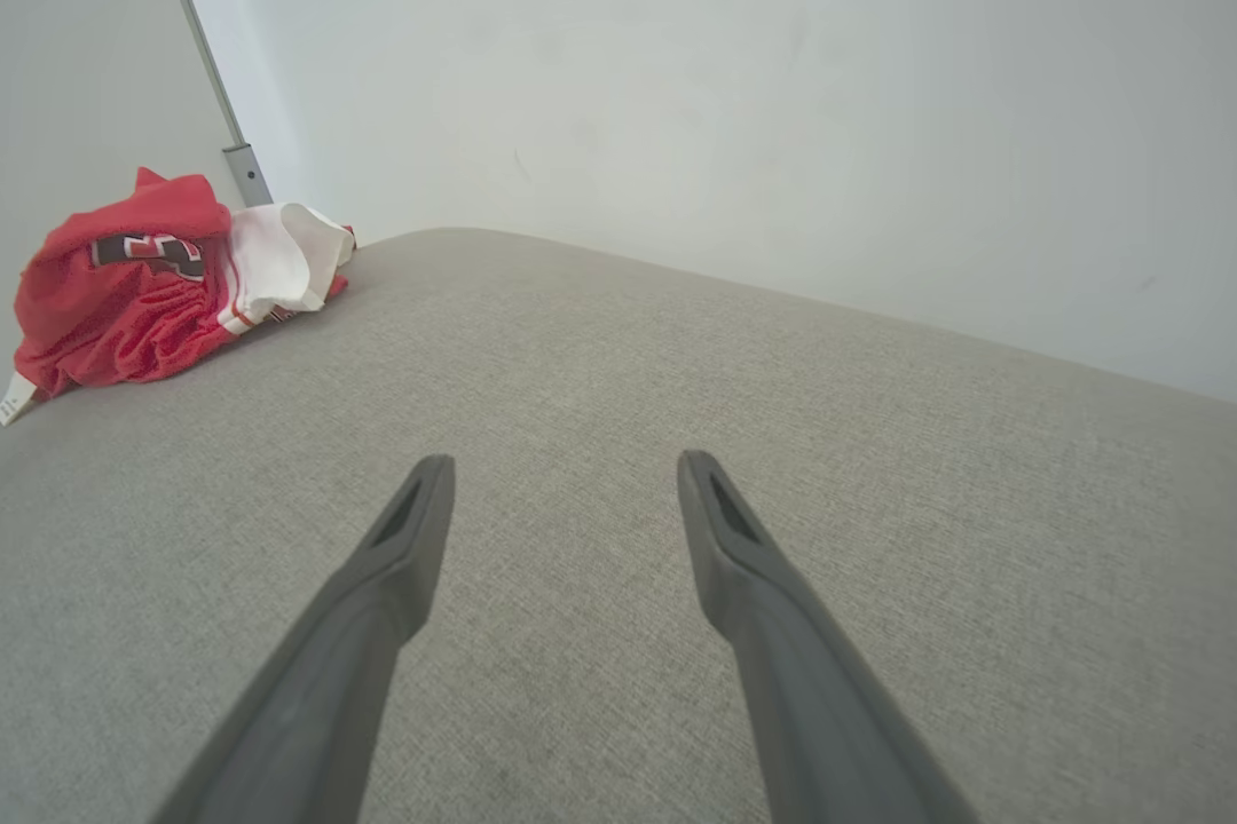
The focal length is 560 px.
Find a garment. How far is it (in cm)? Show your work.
Location: (128, 298)
Edge pixels: (119, 201), (193, 365)
Span in pixels = √((193 − 119)² + (365 − 201)²) = 180 px
Actual span ≈ 10.7 cm
Depth = focal length × actual span ÷ span in pixels = 560 × 10.7 ÷ 180 = 33.3 cm
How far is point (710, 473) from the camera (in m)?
0.101
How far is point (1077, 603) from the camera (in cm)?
16.2
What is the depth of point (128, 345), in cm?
33.2
